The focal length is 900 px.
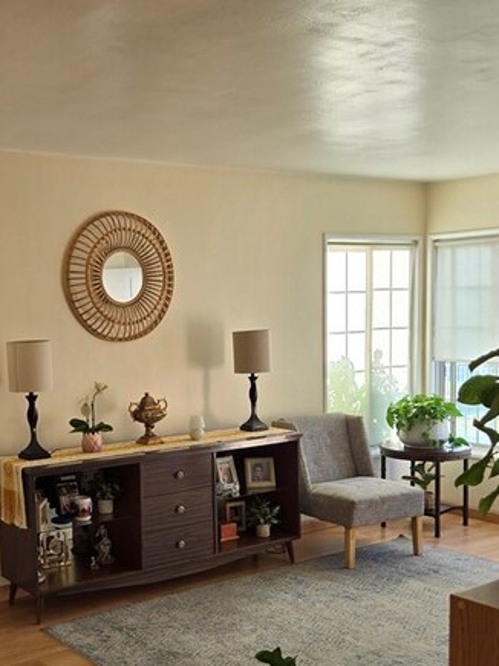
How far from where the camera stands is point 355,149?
208 inches

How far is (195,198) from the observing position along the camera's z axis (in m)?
5.66

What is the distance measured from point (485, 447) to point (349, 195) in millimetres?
2032

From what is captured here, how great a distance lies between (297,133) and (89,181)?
1255 millimetres

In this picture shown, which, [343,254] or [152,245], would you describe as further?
[343,254]

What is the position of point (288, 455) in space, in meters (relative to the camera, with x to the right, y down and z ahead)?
(0.24, 0.78, 5.70)

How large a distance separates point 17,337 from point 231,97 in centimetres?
190

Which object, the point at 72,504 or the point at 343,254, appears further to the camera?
the point at 343,254

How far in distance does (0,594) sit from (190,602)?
41.4 inches

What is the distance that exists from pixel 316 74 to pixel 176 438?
2.59m

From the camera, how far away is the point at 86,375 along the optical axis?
517 centimetres

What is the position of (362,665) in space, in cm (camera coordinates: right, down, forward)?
(50, 147, 396)

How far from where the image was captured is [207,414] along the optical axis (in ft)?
18.9

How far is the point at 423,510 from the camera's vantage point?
5.73 metres

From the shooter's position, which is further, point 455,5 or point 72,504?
point 72,504

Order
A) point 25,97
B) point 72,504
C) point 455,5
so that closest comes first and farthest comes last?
point 455,5 → point 25,97 → point 72,504

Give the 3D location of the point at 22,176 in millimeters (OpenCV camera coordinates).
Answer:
(-1243, -851, 4880)

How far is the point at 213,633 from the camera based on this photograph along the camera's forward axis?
4.34m

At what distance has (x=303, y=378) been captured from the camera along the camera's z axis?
6.38m

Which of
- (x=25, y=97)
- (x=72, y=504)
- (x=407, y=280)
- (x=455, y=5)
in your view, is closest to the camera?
(x=455, y=5)

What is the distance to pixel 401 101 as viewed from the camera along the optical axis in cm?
404

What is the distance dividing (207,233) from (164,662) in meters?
2.75

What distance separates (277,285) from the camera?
6.17 metres
